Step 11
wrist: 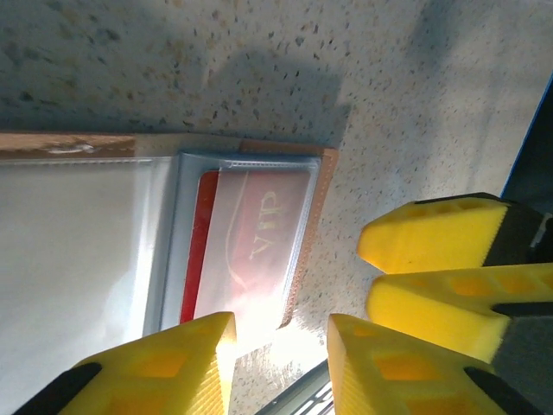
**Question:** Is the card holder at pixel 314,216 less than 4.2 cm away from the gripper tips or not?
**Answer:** no

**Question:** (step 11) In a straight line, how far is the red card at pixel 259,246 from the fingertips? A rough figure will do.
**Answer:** roughly 5 cm

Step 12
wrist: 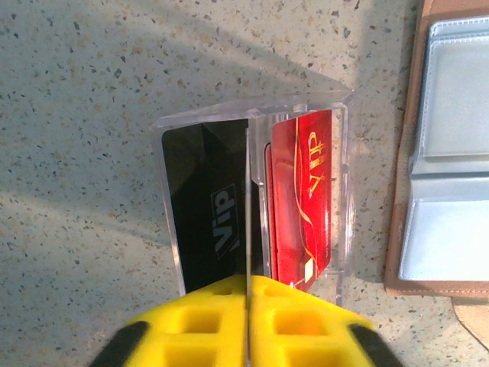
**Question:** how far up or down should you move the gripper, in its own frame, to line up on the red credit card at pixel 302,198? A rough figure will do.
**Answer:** It's 1 cm up.

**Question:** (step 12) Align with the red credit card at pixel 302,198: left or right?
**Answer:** Confirmed: right.

